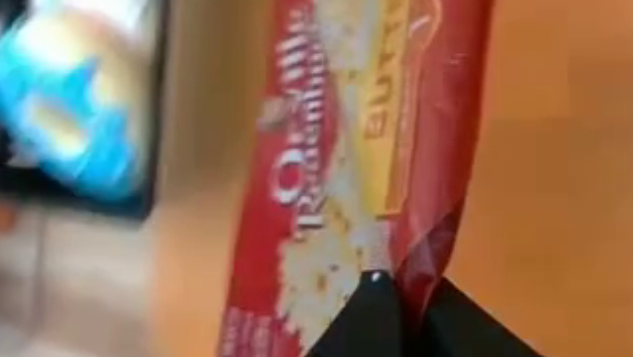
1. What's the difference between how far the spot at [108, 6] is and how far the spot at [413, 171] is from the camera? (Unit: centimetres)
Approx. 15.5 centimetres
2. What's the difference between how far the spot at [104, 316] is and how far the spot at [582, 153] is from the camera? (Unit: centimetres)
Approx. 13.3 centimetres
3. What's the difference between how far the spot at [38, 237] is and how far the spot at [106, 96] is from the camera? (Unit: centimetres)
Approx. 12.9 centimetres
